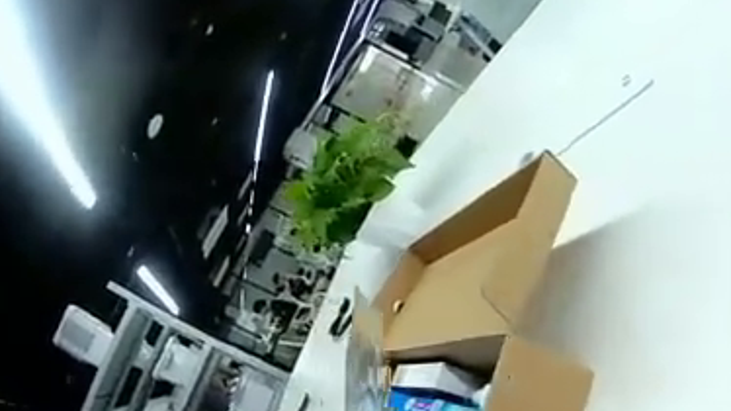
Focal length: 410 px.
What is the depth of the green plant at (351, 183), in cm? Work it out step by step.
Physical size ~ 17.2 cm
Edges: (316, 156), (375, 202)
Apparent size = sqrt((375 - 316)**2 + (202 - 156)**2) = 75 px
Depth = focal length * physical size / apparent size = 410 * 17.2 / 75 = 94.0 cm
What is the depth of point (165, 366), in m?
2.355
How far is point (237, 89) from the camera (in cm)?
408.4
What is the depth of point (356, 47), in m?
5.530
